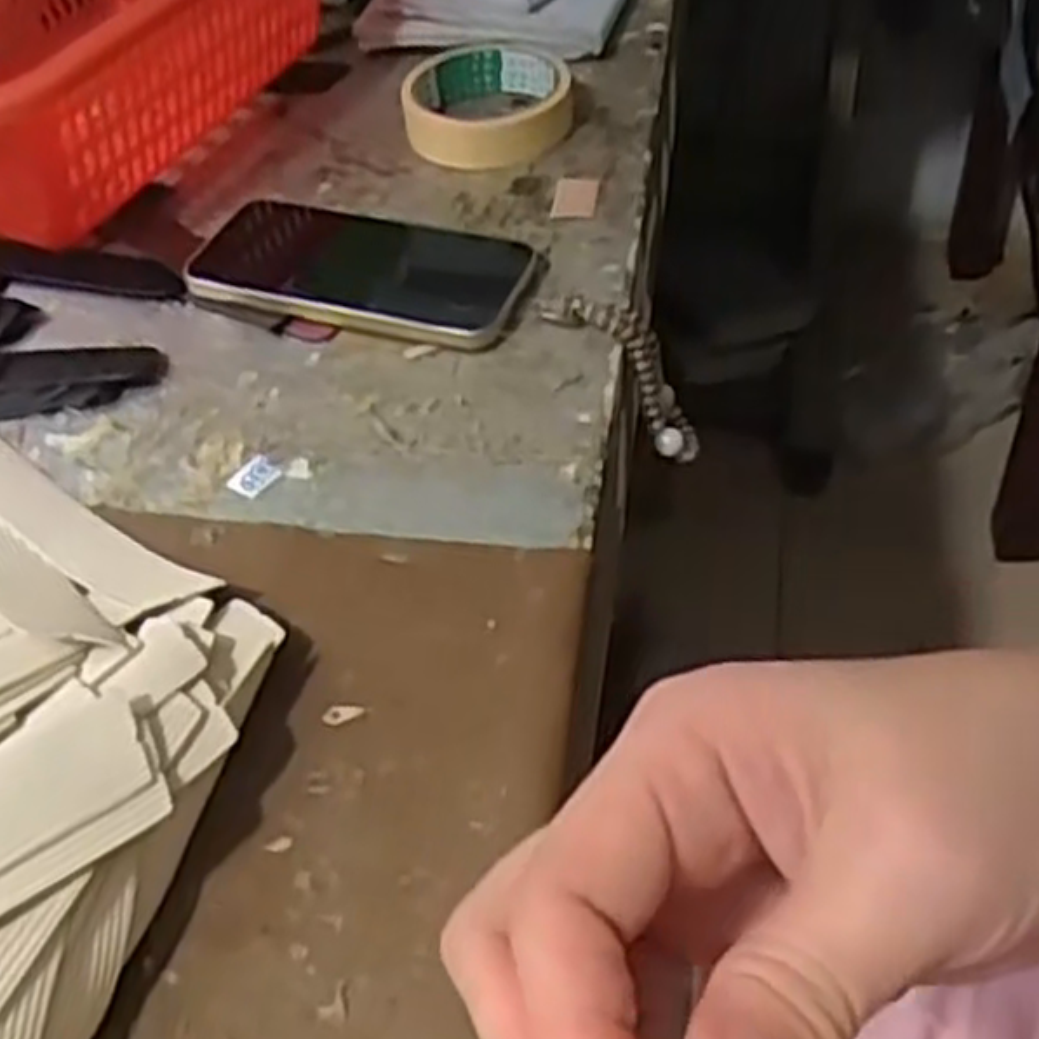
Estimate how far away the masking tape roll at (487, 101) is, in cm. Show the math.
Edges: (400, 106), (574, 106)
Real span across the view ≈ 9.7 cm
Span in pixels = 574 - 400 = 174 px
Focal length ≈ 1240 px
Depth = focal length · real span / span in pixels = 1240 · 9.7 / 174 = 69.1 cm
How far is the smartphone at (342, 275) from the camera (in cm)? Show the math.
Edges: (201, 247), (521, 301)
Real span across the view ≈ 15.4 cm
Span in pixels = √((521 - 201)² + (301 - 247)²) = 325 px
Depth = focal length · real span / span in pixels = 1240 · 15.4 / 325 = 58.8 cm
